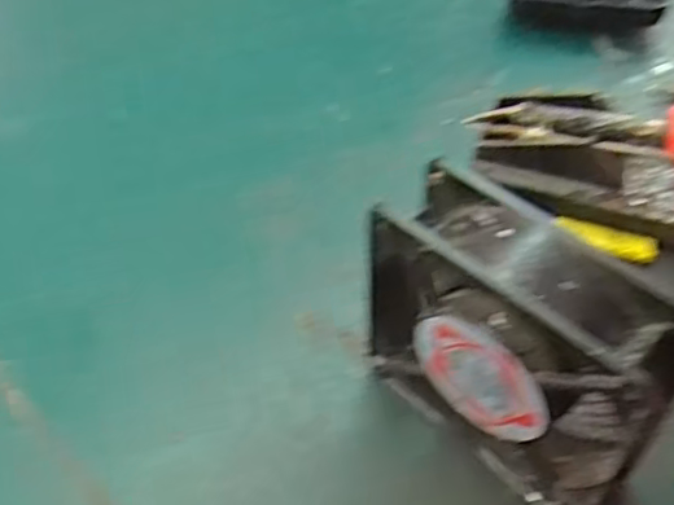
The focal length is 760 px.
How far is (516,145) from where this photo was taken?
432 millimetres

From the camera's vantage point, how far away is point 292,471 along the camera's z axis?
0.348m

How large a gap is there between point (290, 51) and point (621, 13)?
0.794 feet

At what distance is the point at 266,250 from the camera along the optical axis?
431mm

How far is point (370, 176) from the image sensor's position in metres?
0.469

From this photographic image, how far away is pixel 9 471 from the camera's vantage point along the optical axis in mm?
352

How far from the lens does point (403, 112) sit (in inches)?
20.04

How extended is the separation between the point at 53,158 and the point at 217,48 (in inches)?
6.14

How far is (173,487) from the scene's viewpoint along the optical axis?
0.347 m

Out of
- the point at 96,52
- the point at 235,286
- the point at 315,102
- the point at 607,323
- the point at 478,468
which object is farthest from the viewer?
the point at 96,52

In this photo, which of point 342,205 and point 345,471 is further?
point 342,205

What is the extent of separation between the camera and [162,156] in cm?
47.9

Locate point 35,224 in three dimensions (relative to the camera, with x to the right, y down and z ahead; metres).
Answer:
(-0.178, -0.017, 0.443)

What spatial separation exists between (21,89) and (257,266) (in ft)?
0.829

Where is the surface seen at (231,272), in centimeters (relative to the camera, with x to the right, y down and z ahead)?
(-5.9, 1.1, 42.0)

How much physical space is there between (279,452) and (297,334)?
6.4 centimetres

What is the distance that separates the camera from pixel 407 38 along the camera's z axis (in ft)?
1.847

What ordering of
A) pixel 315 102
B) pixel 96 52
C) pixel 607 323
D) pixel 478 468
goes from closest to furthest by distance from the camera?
pixel 607 323
pixel 478 468
pixel 315 102
pixel 96 52

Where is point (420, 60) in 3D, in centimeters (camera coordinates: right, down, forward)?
(6.0, -13.9, 54.6)

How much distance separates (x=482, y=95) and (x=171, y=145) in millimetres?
210

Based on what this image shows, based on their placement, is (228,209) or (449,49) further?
(449,49)

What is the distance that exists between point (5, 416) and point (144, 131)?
208 mm

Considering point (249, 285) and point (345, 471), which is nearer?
point (345, 471)
